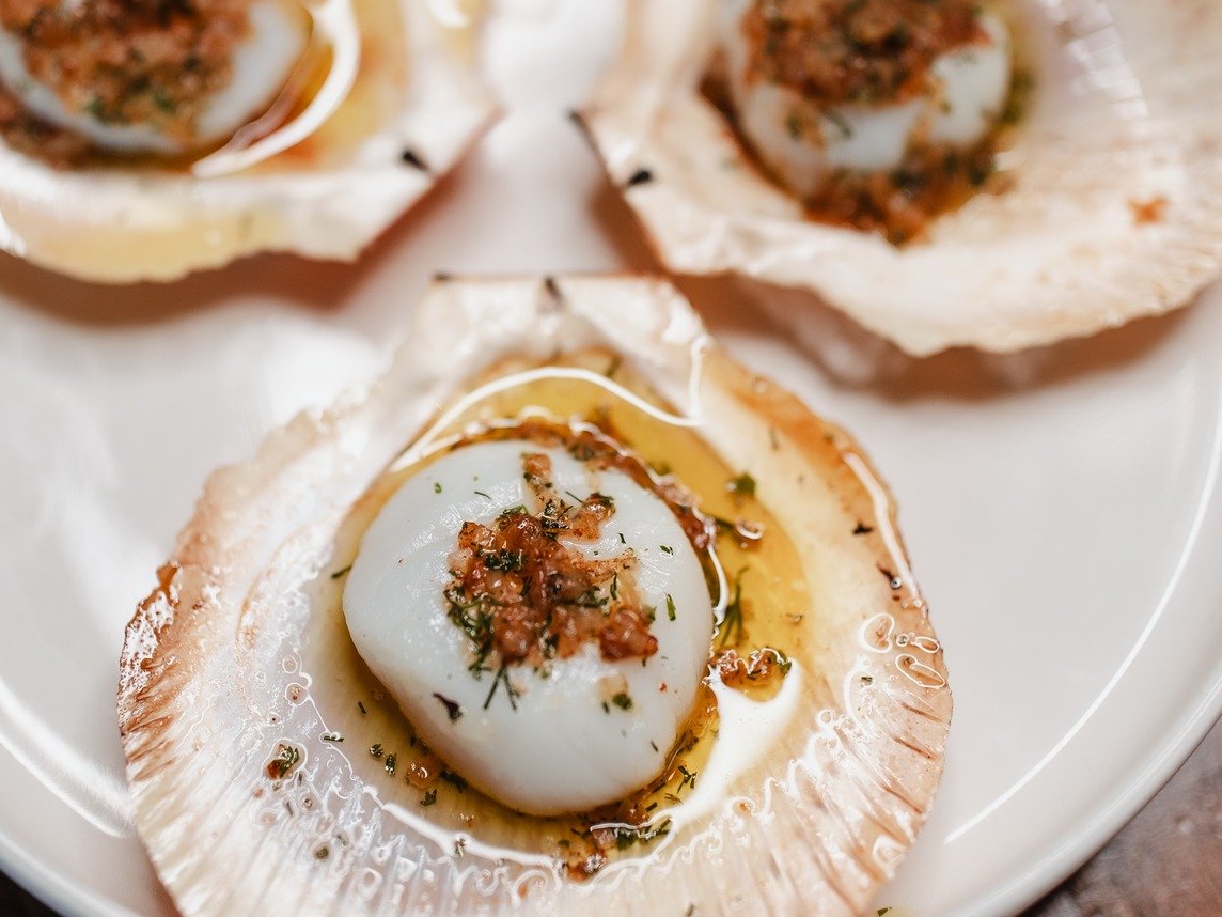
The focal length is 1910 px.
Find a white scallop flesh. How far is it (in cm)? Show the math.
Location: (557, 697)
Edge pixels: (387, 500), (662, 767)
Apparent size = √((662 - 387)² + (767 - 500)²) = 383 px
Real size ≈ 4.4 cm
Depth = focal length · real size / apparent size = 1910 · 4.4 / 383 = 21.9 cm
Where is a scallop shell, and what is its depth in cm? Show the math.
Location: (473, 914)
Edge pixels: (139, 822), (940, 651)
Apparent size = √((940 - 139)² + (822 - 651)²) = 819 px
Real size ≈ 9.4 cm
Depth = focal length · real size / apparent size = 1910 · 9.4 / 819 = 21.9 cm
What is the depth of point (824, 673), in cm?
22.8
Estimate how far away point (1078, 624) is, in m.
0.237
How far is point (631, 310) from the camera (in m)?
0.242
